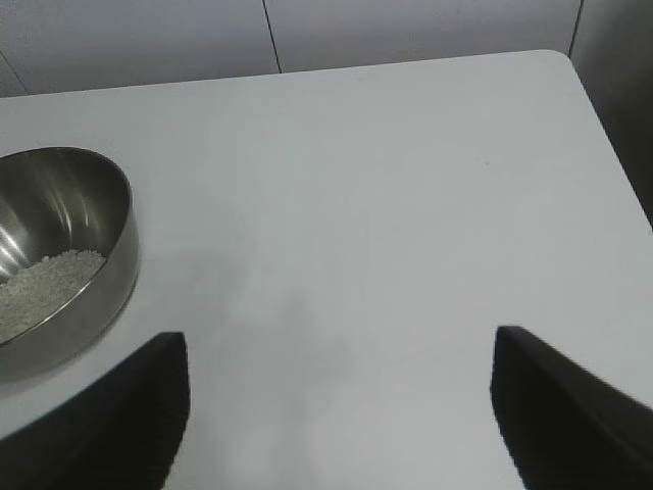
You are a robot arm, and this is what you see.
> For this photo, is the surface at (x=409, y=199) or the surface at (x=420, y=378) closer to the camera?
The surface at (x=420, y=378), by the look of it.
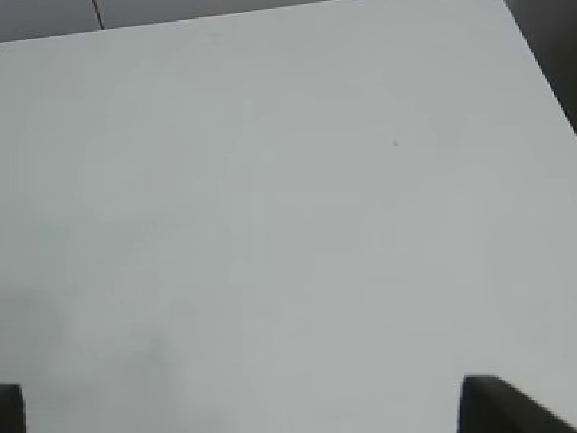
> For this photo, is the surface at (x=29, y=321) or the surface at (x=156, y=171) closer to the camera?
The surface at (x=29, y=321), by the look of it.
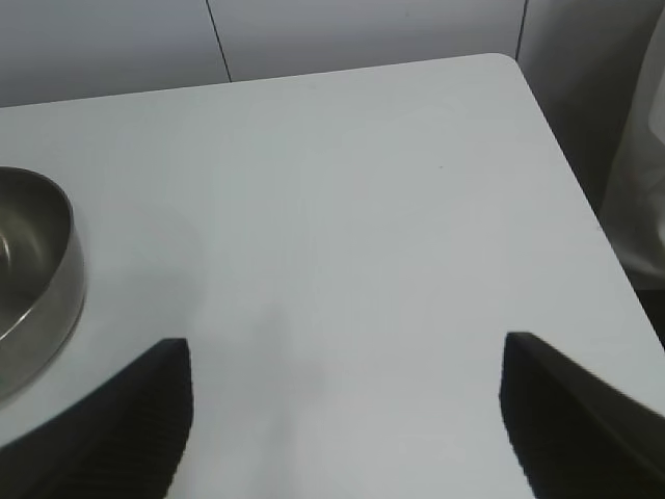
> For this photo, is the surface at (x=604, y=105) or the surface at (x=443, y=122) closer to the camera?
The surface at (x=443, y=122), by the look of it.
